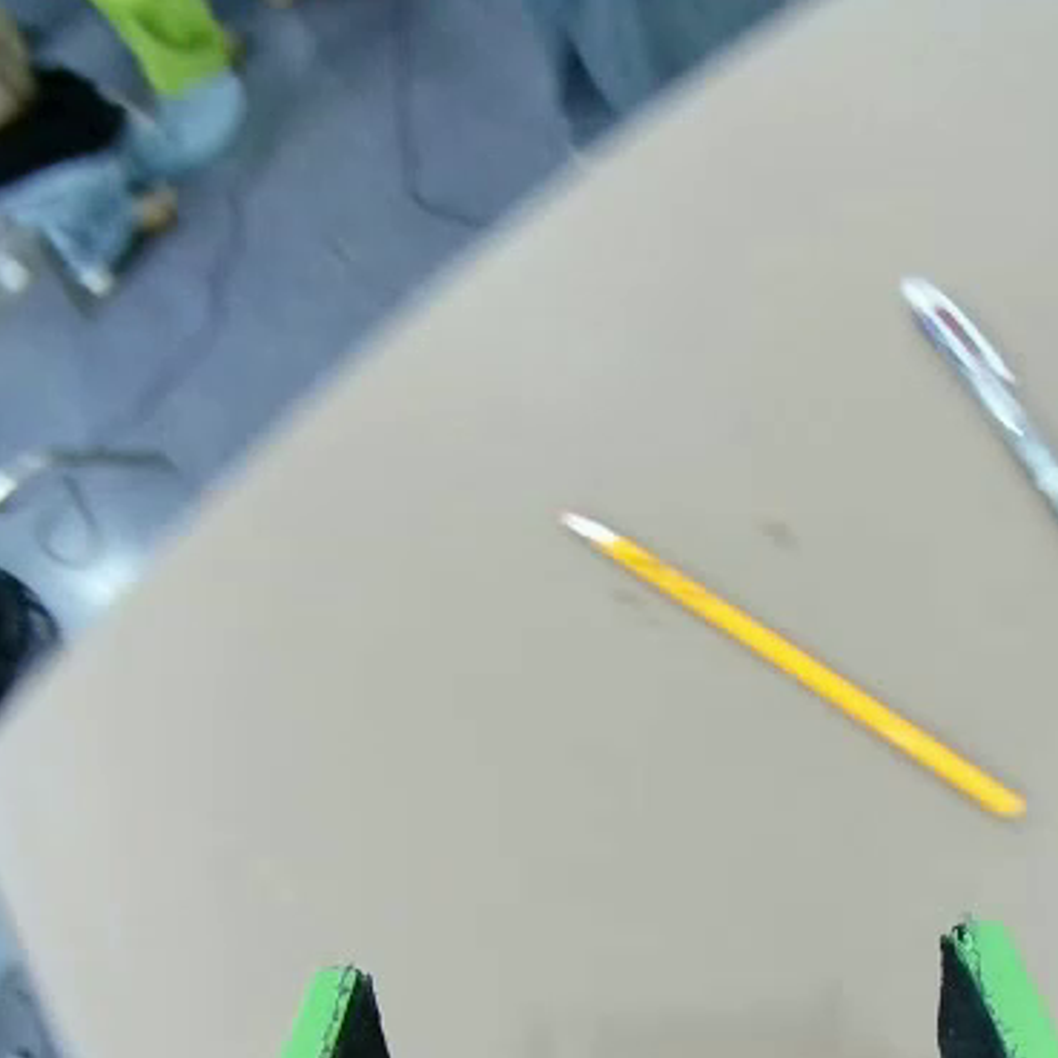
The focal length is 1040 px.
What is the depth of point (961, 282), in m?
0.359
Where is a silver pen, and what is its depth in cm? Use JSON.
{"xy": [947, 328], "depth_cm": 35.0}
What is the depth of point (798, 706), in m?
0.345
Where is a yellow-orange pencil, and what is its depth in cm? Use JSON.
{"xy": [987, 789], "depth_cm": 31.5}
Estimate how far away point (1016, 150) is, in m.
0.364
